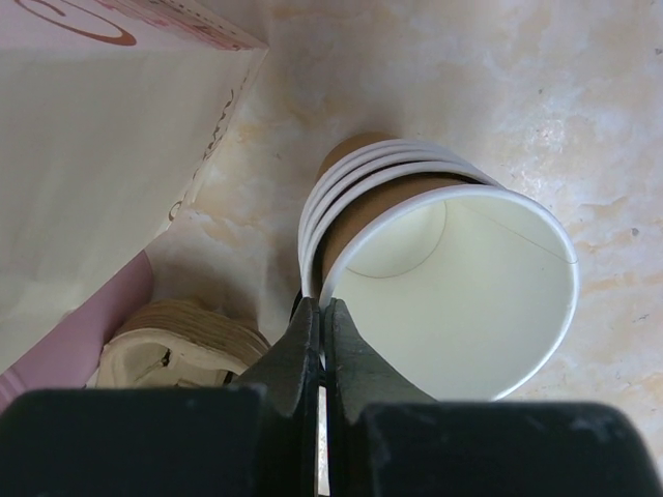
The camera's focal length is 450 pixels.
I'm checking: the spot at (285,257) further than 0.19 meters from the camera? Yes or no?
yes
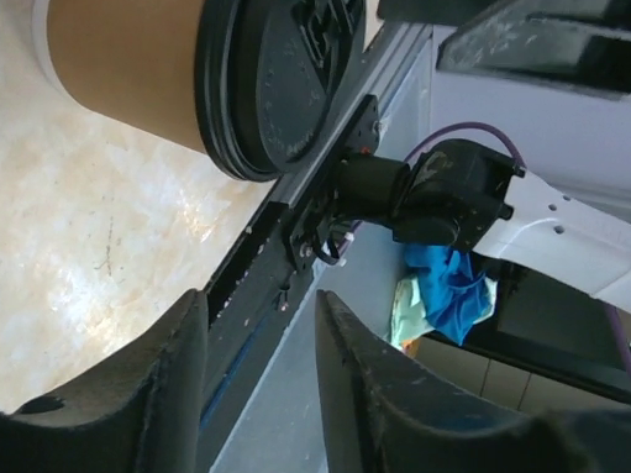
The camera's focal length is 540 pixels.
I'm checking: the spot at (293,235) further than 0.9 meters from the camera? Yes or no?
no
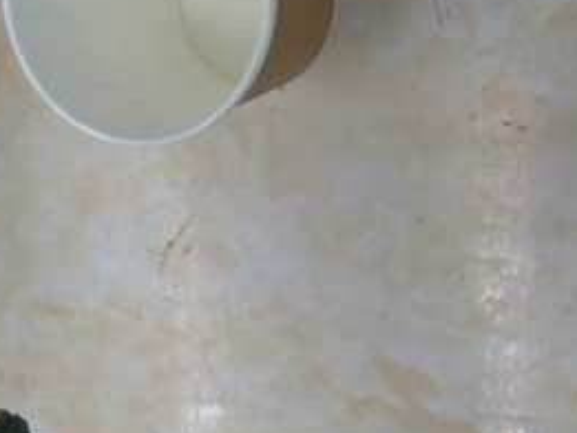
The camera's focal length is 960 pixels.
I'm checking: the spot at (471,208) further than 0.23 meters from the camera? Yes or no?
yes
